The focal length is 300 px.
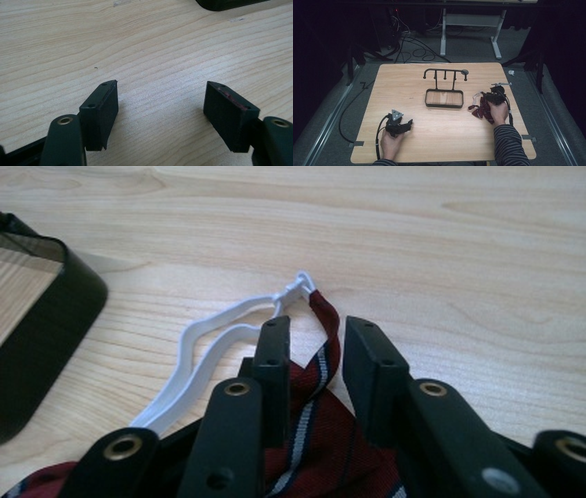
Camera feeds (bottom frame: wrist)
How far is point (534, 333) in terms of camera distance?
0.126 meters

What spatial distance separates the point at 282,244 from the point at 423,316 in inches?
3.22

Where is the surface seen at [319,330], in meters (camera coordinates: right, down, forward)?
(0.012, -0.001, 0.136)

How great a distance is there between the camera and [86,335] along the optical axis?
154 millimetres

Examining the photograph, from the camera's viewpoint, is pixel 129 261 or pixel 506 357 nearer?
pixel 506 357

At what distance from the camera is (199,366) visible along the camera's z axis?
13.1cm

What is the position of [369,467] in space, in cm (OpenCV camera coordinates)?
(2.4, 4.1, 9.2)

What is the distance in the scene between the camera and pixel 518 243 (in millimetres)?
146

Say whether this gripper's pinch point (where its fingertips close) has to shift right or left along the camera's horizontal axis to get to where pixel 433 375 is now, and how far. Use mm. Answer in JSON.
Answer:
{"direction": "right", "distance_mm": 50}

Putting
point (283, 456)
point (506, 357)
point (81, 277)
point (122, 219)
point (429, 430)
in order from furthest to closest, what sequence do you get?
point (122, 219), point (81, 277), point (506, 357), point (283, 456), point (429, 430)

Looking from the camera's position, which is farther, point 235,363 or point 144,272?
point 144,272

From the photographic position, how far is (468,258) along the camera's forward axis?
146 millimetres

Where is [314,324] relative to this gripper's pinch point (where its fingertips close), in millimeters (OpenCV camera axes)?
(1, -10, 28)

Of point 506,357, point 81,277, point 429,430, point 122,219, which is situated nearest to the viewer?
point 429,430

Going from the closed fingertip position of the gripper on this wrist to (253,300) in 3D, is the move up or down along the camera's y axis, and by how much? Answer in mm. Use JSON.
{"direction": "up", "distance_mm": 21}

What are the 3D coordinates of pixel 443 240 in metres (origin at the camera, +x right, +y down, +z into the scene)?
(0.077, -0.047, 0.152)

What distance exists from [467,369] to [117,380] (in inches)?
6.17

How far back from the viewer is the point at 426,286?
0.142 m

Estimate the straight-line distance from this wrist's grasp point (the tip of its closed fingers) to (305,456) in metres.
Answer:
0.038

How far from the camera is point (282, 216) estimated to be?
0.173 m

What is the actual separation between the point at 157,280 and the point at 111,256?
39mm

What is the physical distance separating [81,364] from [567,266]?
0.236 meters

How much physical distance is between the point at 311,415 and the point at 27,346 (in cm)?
12.5

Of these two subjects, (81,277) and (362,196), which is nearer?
(81,277)

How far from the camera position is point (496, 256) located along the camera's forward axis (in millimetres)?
144

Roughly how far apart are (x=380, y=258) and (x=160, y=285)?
0.117 metres

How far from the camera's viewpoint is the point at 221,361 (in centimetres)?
13.9
